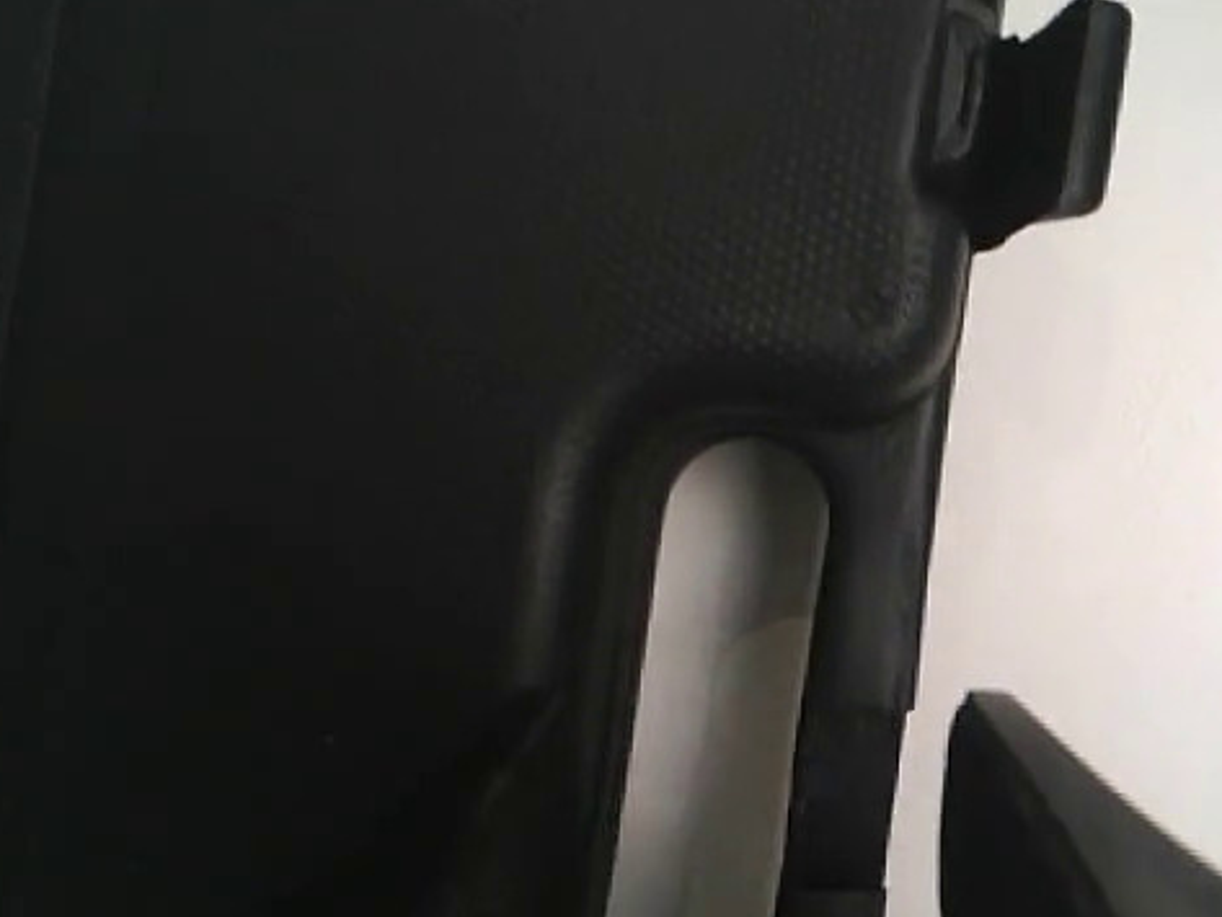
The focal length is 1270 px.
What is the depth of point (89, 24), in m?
0.16
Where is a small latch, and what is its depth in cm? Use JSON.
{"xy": [1032, 107], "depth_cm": 15.5}
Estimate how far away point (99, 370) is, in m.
0.15
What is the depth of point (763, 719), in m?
0.20
